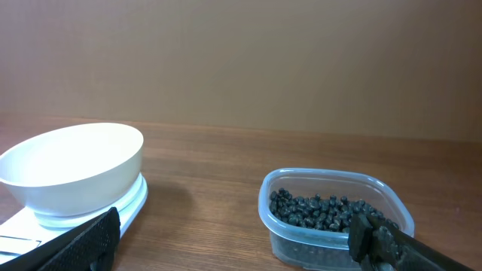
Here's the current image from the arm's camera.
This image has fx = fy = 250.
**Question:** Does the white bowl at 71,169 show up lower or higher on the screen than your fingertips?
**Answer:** higher

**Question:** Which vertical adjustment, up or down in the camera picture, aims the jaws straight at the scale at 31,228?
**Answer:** down

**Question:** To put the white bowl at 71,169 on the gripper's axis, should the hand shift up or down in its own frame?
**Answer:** down

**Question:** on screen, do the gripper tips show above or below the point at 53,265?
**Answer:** above

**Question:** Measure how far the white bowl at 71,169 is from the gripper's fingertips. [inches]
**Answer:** about 14.9 inches

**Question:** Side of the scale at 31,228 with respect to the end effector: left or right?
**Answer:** left

